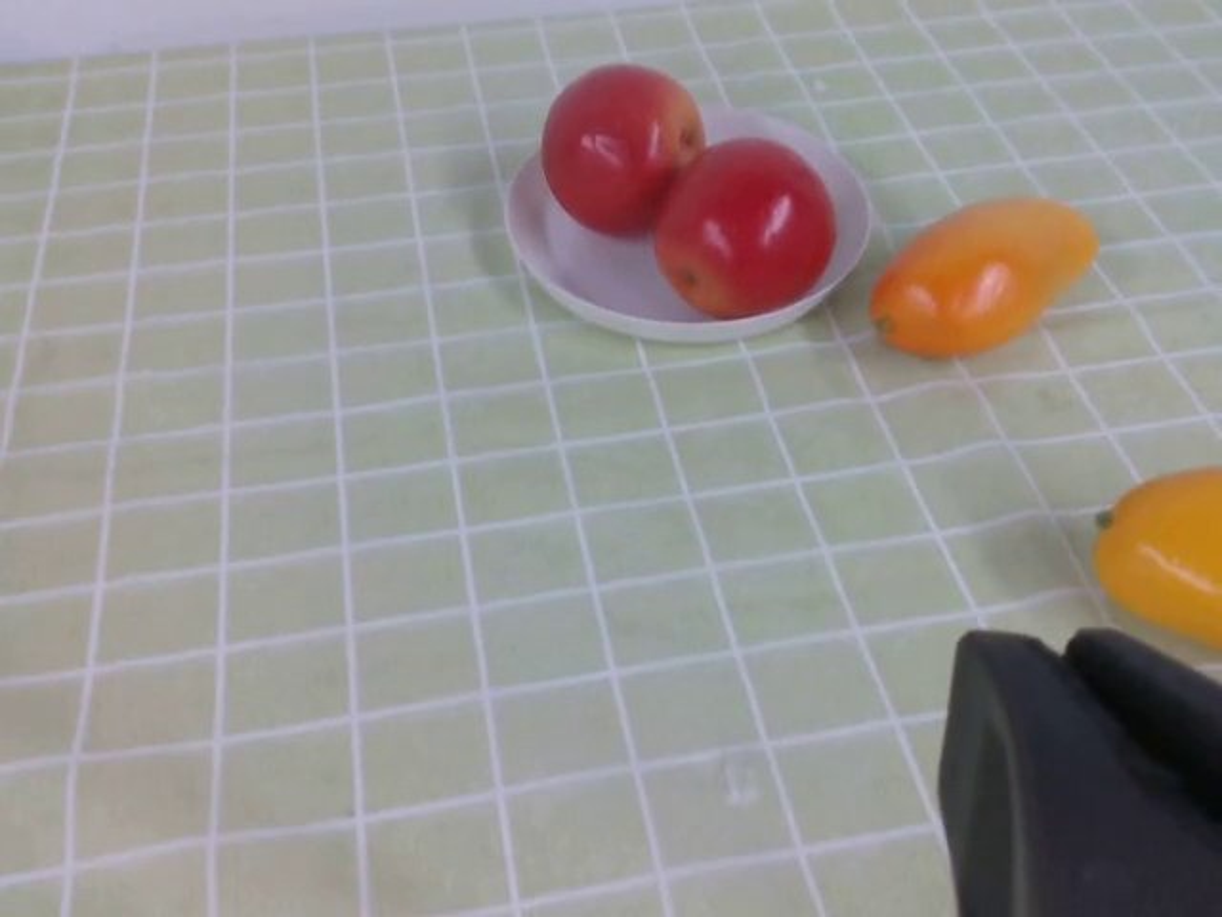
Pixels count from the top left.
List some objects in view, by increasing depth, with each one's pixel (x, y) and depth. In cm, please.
1. orange mango: [1158, 553]; 40.9 cm
2. orange mango: [976, 279]; 50.0 cm
3. red apple: [749, 228]; 50.5 cm
4. red apple: [617, 136]; 54.2 cm
5. white plate: [619, 285]; 57.0 cm

